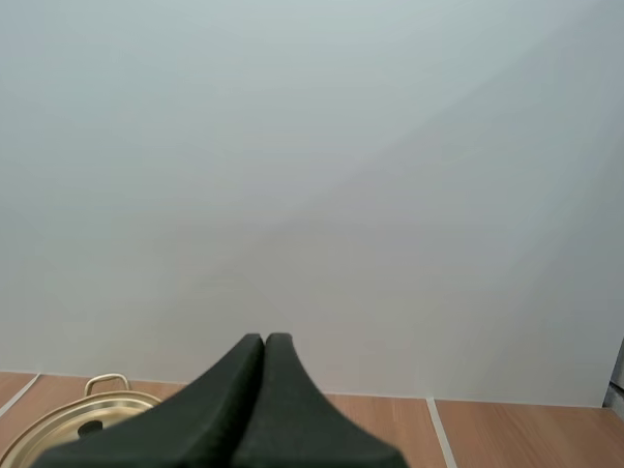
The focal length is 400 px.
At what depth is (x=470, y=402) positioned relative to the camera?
0.596 meters

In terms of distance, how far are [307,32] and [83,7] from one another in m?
0.255

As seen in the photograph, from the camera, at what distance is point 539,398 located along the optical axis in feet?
1.947

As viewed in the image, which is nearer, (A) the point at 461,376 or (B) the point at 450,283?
(B) the point at 450,283

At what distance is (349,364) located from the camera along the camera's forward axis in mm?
594

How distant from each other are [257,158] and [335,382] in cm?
35.0

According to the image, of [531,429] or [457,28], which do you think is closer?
[457,28]

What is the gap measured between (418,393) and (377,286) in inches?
7.56

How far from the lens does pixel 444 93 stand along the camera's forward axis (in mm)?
469

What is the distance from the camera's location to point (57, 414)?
0.451 metres

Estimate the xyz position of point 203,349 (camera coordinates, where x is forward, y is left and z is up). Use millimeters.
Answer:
(601, 163, -174)

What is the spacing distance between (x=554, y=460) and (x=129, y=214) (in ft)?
2.076

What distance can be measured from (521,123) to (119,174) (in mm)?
502

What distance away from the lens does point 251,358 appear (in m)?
0.098

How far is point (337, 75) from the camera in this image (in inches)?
18.42

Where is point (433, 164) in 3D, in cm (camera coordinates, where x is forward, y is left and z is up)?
(49.5, -14.8, 8.6)

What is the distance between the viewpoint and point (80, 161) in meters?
0.517

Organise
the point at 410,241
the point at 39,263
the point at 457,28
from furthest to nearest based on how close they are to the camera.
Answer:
the point at 39,263, the point at 410,241, the point at 457,28

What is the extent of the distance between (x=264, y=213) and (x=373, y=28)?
25.3cm

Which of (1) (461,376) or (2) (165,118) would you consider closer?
(2) (165,118)

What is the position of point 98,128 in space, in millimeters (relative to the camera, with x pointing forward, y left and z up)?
(502, 266, 131)

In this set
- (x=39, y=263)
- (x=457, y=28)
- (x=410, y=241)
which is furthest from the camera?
(x=39, y=263)

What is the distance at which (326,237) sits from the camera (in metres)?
0.534
